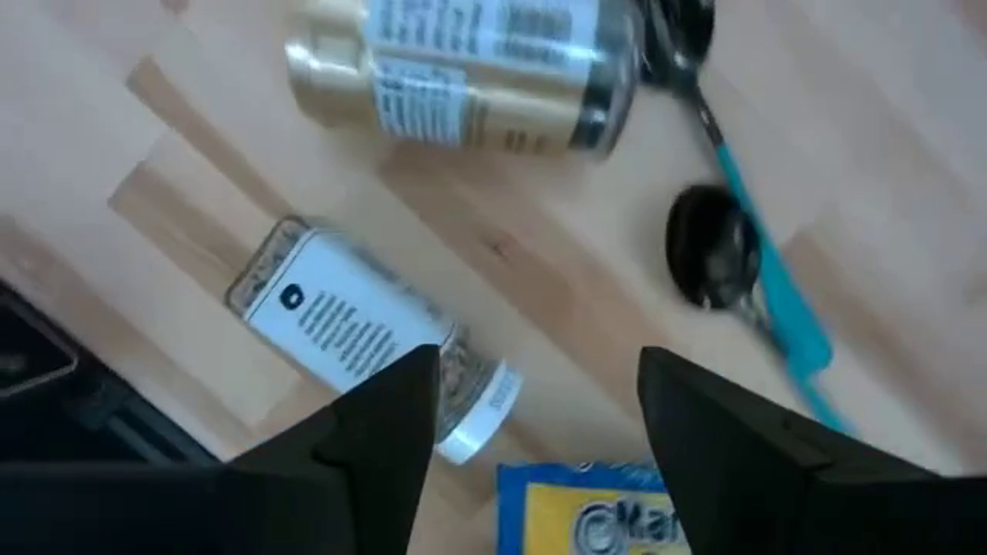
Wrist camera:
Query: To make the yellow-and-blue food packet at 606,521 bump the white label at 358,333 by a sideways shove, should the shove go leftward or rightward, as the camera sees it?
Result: leftward
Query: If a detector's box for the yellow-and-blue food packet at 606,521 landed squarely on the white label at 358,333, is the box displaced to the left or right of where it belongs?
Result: left
